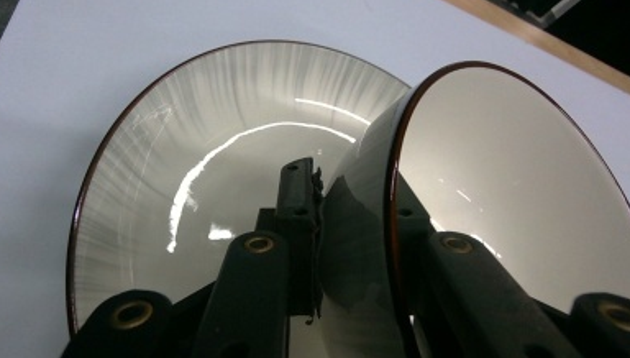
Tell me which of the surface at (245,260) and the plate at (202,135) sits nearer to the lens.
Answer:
The surface at (245,260) sits closer.
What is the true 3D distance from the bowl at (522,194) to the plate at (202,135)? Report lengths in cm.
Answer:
I'd say 13.4 cm.
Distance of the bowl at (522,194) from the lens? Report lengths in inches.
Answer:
Looks like 6.0 in.
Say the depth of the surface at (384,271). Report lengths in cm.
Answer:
Depth: 6.8 cm.
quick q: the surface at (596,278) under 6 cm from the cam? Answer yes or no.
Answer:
no
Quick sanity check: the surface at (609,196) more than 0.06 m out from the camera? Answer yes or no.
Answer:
yes
